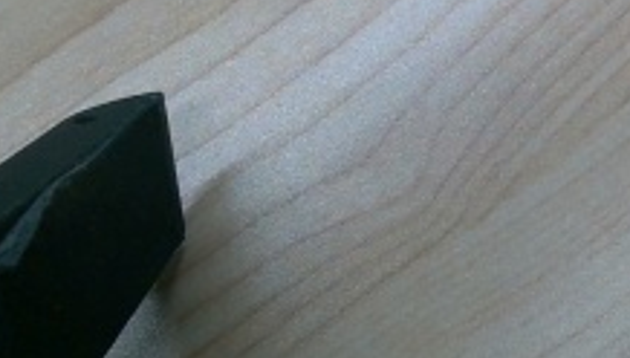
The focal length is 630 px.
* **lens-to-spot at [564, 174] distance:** 9.8 cm
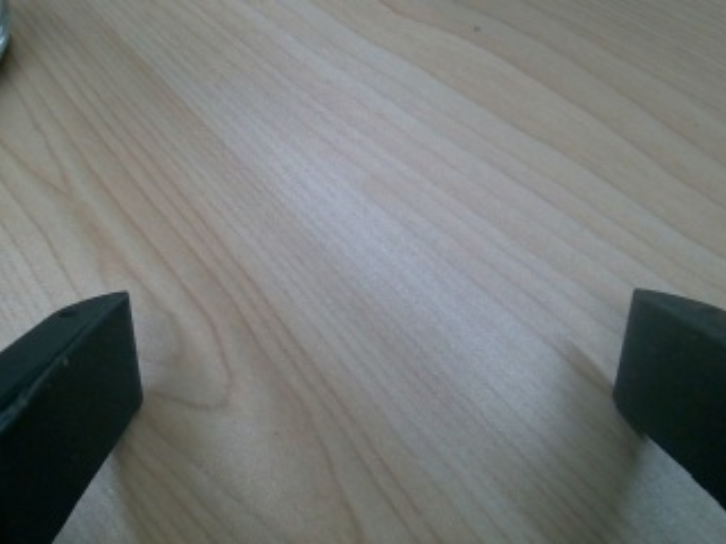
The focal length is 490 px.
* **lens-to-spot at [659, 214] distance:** 15.9 cm
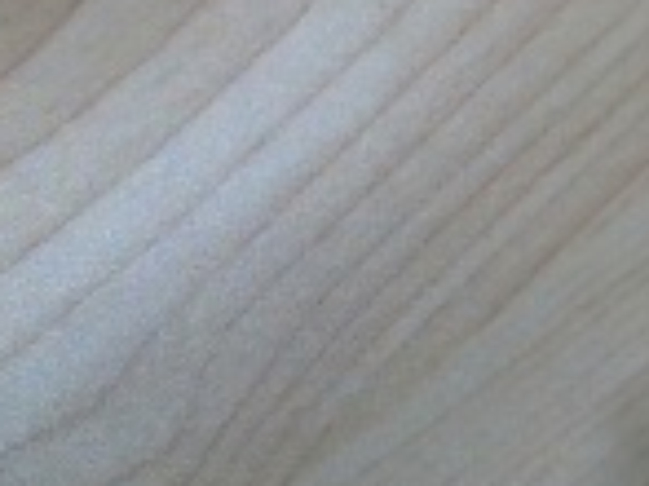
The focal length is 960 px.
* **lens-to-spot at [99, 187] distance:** 11.4 cm
